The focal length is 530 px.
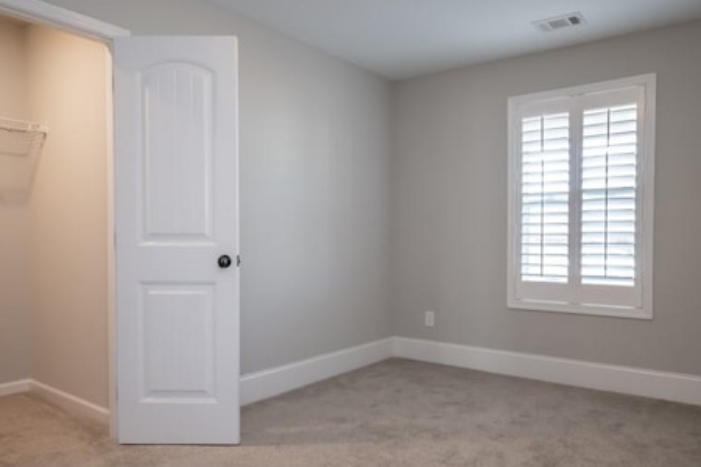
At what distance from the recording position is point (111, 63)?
115 inches

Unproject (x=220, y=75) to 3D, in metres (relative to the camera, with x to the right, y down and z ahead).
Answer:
(-0.68, -0.83, 2.90)

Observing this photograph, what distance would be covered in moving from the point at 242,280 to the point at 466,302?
1.91m

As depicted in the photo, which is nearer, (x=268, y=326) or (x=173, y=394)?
(x=173, y=394)

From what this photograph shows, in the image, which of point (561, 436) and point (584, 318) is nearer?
point (561, 436)

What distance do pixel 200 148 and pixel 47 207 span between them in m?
1.49

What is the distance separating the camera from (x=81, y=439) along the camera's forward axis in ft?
9.62

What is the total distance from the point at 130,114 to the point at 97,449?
5.68ft

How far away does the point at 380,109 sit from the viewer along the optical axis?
15.7 feet

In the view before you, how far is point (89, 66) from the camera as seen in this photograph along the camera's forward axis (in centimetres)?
332

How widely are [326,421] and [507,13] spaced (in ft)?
9.06

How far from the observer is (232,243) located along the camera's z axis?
288 cm

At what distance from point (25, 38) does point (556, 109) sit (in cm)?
379

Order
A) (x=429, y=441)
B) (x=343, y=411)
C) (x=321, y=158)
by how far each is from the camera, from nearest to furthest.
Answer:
(x=429, y=441), (x=343, y=411), (x=321, y=158)

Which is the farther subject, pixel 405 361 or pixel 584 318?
pixel 405 361

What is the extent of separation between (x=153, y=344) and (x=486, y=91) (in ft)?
10.2

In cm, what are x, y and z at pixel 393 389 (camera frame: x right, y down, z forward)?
(31, 112, 377)

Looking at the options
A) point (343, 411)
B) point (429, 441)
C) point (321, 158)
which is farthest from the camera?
point (321, 158)

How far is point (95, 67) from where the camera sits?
3.27 metres

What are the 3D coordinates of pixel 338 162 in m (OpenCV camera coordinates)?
(-0.09, -0.57, 4.38)

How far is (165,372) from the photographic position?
9.40 feet

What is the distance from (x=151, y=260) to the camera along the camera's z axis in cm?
286

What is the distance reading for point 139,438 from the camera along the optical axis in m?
2.84
